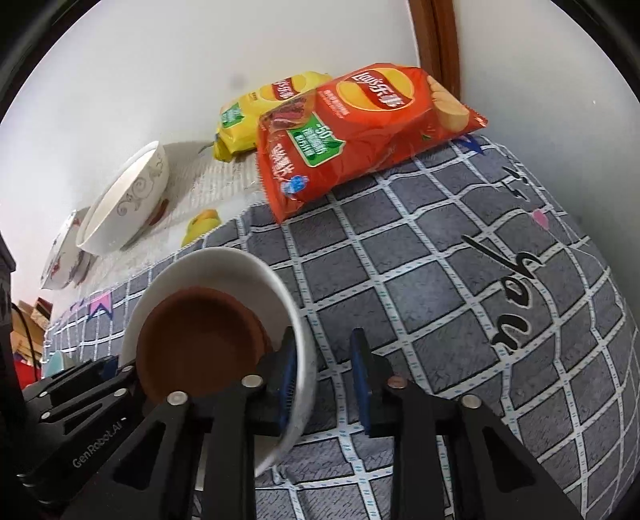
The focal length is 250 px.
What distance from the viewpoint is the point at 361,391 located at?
7.7 cm

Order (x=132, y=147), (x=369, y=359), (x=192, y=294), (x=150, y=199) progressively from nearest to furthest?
(x=369, y=359) → (x=192, y=294) → (x=150, y=199) → (x=132, y=147)

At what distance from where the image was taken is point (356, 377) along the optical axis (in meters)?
0.09

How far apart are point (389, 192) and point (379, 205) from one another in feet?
0.05

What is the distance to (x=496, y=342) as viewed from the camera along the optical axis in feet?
0.32

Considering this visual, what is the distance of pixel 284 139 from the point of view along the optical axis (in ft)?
0.54

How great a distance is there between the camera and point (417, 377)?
0.10 meters

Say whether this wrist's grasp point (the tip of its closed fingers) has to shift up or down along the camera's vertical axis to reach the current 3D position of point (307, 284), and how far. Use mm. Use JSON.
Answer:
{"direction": "up", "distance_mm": 29}

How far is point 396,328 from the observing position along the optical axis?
0.420 feet

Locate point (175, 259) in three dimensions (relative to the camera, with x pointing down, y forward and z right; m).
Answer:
(-0.013, 0.210, -0.146)

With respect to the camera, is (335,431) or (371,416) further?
(335,431)

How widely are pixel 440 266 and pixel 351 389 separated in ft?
0.29

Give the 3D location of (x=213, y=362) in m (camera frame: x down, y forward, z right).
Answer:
(0.045, 0.109, -0.056)

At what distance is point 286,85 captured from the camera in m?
0.24

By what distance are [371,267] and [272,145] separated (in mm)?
119

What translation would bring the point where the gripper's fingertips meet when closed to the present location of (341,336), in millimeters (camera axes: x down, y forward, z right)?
(-1, 7, 8)

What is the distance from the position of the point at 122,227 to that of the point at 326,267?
0.847 feet

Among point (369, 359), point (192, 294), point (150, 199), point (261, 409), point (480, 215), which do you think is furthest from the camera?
point (150, 199)

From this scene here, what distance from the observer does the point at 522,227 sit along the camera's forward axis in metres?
0.12

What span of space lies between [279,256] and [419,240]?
3.86 inches

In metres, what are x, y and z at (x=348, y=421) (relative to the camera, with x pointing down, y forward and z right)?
(0.072, 0.104, 0.011)

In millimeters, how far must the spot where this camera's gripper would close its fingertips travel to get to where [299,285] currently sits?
45

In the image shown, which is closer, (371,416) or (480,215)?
(371,416)

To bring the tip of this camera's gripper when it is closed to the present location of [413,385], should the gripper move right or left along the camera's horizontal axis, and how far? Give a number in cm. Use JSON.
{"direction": "right", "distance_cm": 2.9}

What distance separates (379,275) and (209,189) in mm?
227

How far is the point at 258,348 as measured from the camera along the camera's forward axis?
106 mm

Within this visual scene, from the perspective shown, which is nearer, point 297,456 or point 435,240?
point 297,456
